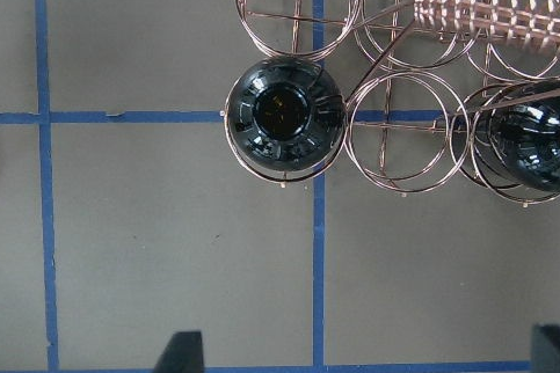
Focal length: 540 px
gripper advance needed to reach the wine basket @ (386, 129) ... 32.8 cm
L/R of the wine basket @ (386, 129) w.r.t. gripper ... right
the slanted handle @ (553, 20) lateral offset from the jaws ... right: 5.7 cm
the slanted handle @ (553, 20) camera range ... 16.0 cm
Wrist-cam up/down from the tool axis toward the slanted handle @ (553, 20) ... up
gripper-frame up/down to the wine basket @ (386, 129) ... up: 3.9 cm
